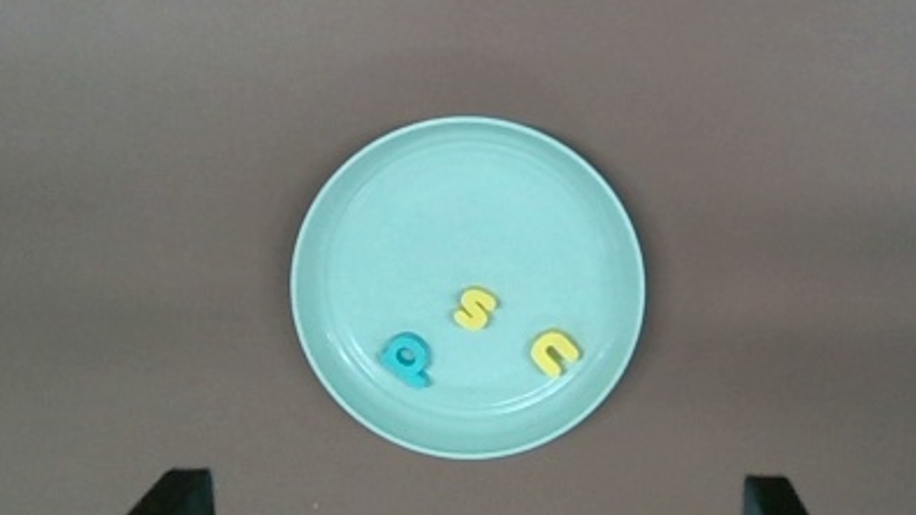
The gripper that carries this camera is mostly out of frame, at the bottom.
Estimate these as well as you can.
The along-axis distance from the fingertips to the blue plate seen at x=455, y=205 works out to 35.5 centimeters.
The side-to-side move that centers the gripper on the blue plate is 3.8 centimeters to the left.
